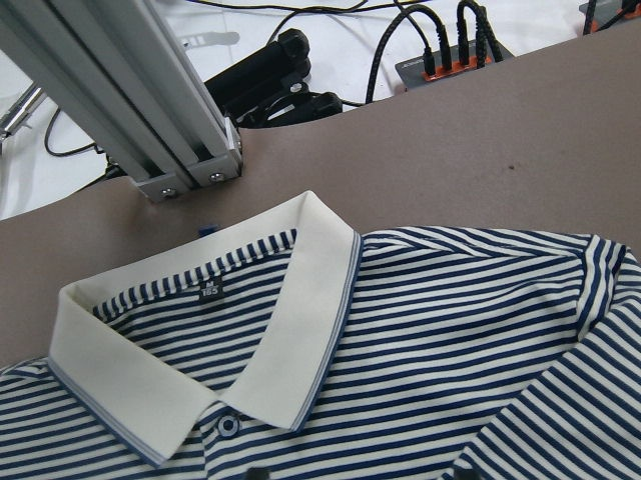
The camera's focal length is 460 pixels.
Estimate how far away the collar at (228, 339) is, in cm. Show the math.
True size ≈ 15.6 cm
Endpoints: (79, 398), (350, 292)
Size in the image = √((350 − 79)² + (398 − 292)²) = 291 px
Distance from the camera = focal length × true size ÷ size in the image = 460 × 15.6 ÷ 291 = 24.7 cm
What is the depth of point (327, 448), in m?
0.222
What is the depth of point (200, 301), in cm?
25.9
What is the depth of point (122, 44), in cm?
20.4
